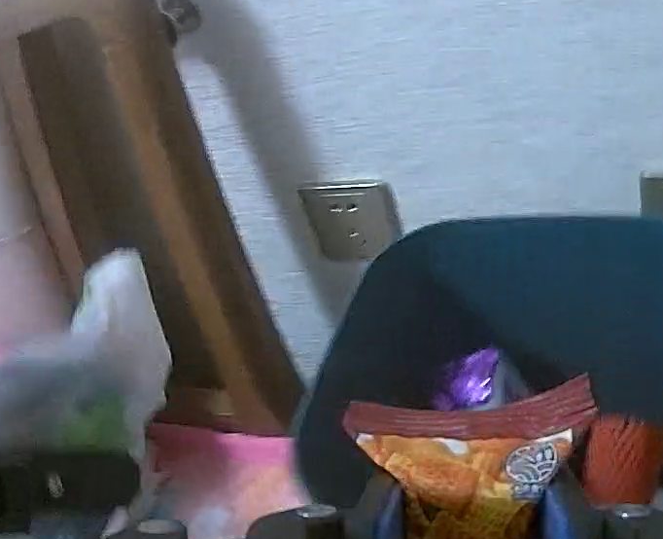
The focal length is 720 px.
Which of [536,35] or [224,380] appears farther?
[224,380]

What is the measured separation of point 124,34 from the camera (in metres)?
0.505

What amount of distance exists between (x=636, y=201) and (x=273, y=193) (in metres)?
0.325

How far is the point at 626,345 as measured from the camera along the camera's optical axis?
18.68 inches

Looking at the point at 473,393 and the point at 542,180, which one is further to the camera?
the point at 542,180

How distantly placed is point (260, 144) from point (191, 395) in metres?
0.278

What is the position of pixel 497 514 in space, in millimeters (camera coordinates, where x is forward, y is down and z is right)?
(114, 41, 27)

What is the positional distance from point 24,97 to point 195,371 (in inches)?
13.16

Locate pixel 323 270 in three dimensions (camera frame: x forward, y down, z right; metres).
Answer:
(0.717, 0.001, -0.008)

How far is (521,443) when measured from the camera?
11.9cm

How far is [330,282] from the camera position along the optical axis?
725 mm

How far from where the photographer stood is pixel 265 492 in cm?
68.7

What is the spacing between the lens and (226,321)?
0.625 m

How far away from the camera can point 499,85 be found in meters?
0.521

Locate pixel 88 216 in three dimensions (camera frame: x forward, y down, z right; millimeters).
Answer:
(663, -52, -234)

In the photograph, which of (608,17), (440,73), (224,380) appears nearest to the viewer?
(608,17)

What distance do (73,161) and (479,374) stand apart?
0.409 metres

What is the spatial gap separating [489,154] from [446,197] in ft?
0.198

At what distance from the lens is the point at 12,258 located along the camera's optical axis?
2.197ft

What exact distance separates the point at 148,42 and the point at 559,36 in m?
0.301

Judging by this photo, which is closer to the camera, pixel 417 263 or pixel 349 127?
pixel 417 263

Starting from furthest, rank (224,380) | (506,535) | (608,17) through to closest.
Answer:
(224,380), (608,17), (506,535)

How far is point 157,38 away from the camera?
0.516 meters
